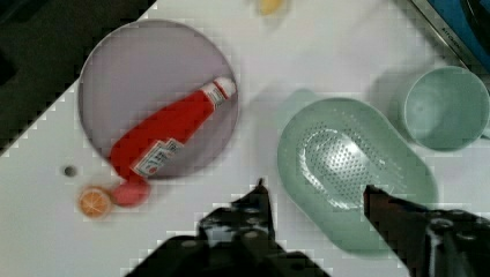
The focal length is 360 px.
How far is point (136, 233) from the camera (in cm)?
57.9
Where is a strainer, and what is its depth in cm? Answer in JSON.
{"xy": [353, 173], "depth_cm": 54.9}
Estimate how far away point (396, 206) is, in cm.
15.1
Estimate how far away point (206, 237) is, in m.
0.112
